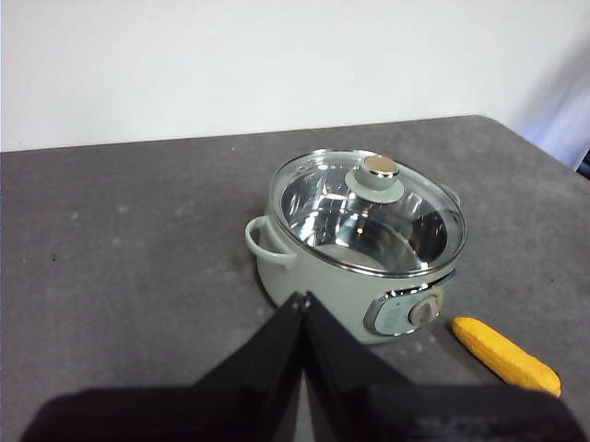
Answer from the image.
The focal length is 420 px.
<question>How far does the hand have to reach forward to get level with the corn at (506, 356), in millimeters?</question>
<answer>About 286 mm.</answer>
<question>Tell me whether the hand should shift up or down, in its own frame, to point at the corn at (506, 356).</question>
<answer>The gripper should go down.</answer>
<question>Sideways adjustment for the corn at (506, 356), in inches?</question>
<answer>My estimate is 9.3 in right.</answer>
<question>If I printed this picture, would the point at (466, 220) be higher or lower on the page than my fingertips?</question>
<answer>The point at (466, 220) is higher in the picture.</answer>
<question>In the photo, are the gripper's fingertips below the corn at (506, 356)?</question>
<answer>No.</answer>
